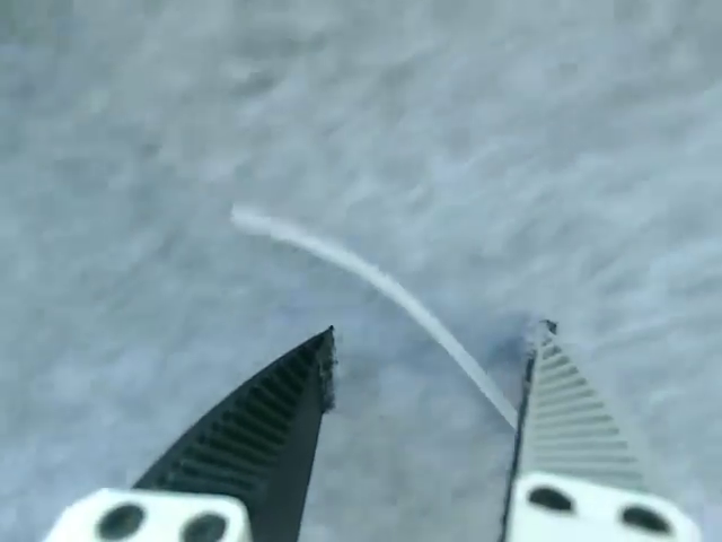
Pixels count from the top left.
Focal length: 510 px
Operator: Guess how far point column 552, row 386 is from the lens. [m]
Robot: ~0.100 m
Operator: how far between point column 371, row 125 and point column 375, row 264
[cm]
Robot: ~3.0 cm
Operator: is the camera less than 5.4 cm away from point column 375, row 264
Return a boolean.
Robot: False
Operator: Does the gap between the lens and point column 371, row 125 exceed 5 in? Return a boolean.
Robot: False
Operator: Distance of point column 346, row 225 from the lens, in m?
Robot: ~0.113 m
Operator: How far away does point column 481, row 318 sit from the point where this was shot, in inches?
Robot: ~4.4 in
